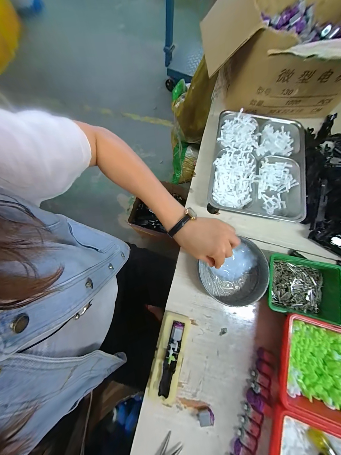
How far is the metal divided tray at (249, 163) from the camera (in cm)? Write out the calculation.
Edge pixels: (256, 115), (256, 216)
Actual size ≈ 25.7 cm
Size in pixels = 216 − 115 = 101 px
Focal length ≈ 160 px
Depth = focal length × actual size ÷ size in pixels = 160 × 25.7 ÷ 101 = 40.7 cm
